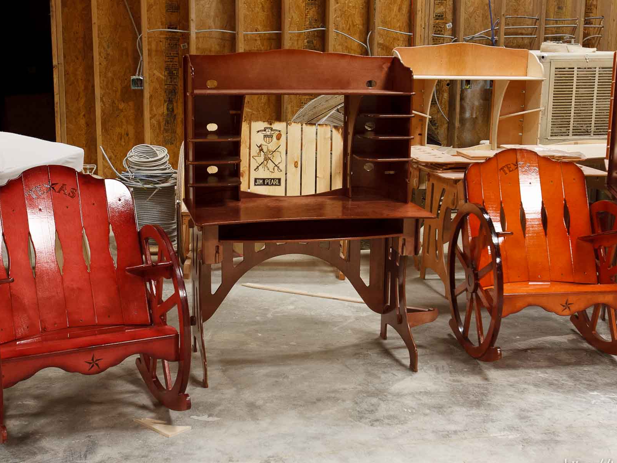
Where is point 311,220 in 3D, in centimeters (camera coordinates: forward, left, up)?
(429, -2, 7)

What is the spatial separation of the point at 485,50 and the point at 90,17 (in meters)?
4.13

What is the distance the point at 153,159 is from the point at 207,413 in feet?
11.4

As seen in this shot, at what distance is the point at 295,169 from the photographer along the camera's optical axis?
6.06 m

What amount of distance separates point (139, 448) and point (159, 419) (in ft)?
1.01

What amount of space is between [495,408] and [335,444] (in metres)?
0.90

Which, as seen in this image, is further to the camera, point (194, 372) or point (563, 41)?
point (563, 41)

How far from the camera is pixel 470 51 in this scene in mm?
6422

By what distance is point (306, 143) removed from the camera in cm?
601

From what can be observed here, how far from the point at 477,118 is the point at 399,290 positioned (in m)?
4.67

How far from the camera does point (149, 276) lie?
12.7ft

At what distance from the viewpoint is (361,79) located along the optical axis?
170 inches

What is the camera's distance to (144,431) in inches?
138

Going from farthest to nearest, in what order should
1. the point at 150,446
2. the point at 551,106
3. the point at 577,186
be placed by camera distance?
1. the point at 551,106
2. the point at 577,186
3. the point at 150,446

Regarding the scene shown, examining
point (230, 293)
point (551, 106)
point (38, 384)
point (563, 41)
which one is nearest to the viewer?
point (38, 384)

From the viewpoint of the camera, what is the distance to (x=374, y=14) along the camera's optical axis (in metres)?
8.05

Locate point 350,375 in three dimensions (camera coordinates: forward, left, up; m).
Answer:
(4.22, -0.24, -0.81)

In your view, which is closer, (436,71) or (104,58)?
(436,71)

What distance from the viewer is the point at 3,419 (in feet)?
10.8

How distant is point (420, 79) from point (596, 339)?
2700mm

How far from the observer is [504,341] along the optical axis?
479 centimetres

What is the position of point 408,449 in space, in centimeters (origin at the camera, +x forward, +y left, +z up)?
(338, -45, -98)
